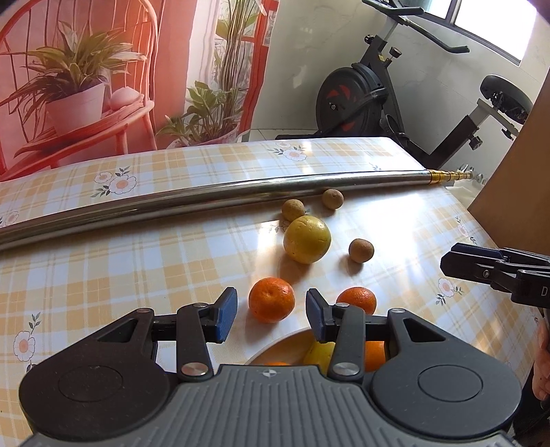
Prompt: Please work out how wide the yellow-green fruit @ (306,242) is. In metres, please. Format: JSON
Response: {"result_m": 0.043}

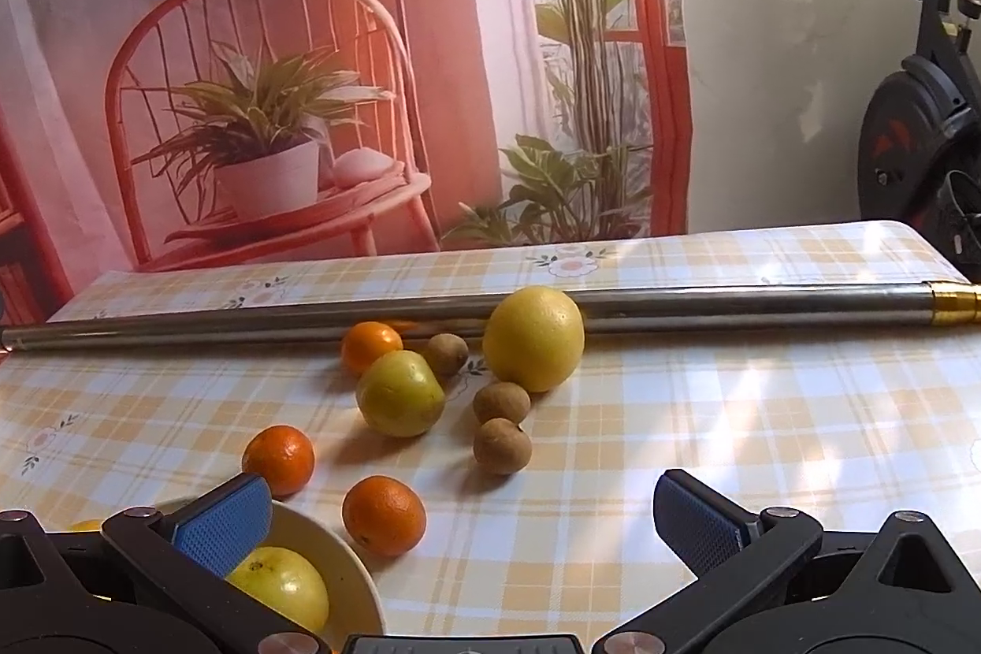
Prompt: Please work out how wide the big yellow fruit @ (535,332) is. In metres, please. Format: JSON
Response: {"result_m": 0.053}

